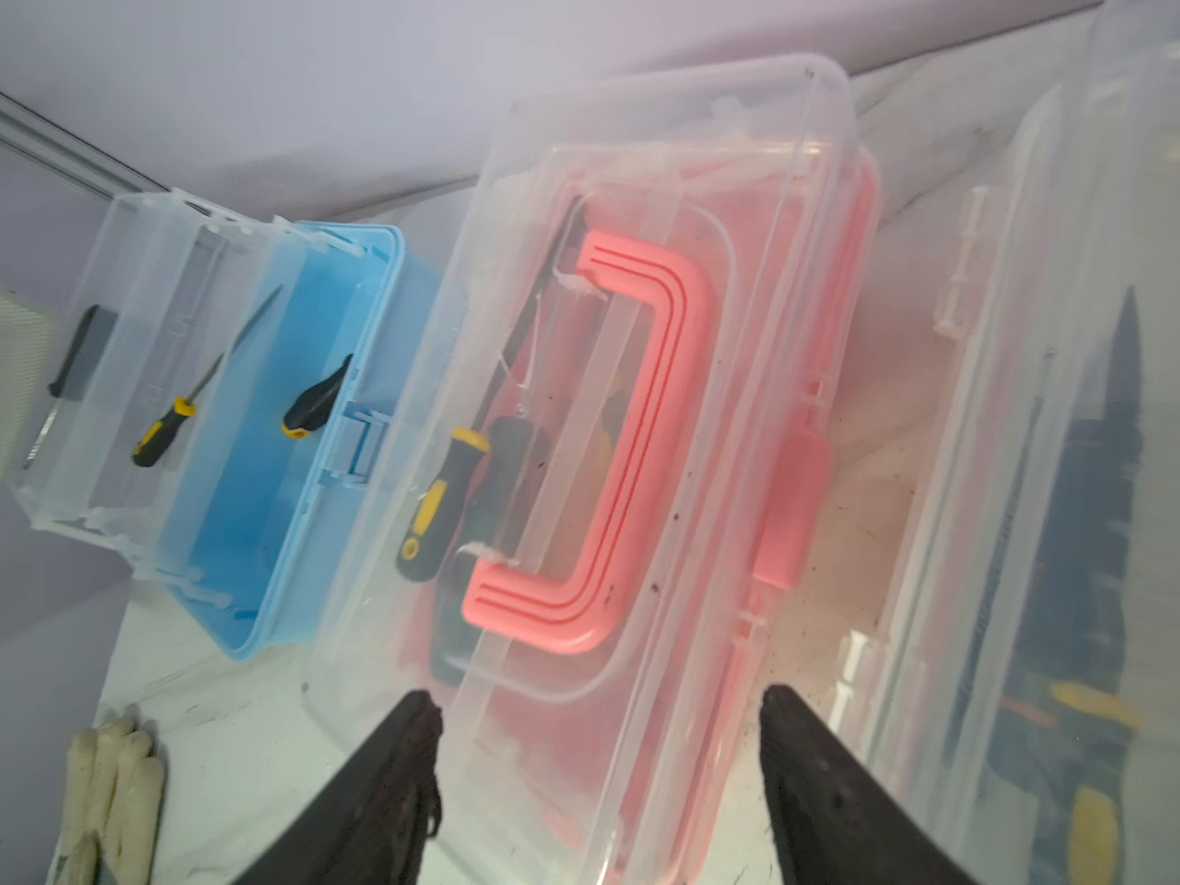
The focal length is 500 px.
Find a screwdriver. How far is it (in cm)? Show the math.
Pixel: (161, 434)
Edge pixels: (137, 465), (276, 287)
Span in pixels = √((276 − 137)² + (465 − 287)²) = 226 px
Physical span ≈ 15.7 cm
Depth = focal length × physical span / span in pixels = 500 × 15.7 / 226 = 34.7 cm
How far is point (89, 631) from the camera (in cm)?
49.1
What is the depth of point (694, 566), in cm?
14.0
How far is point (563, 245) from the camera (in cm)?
18.8
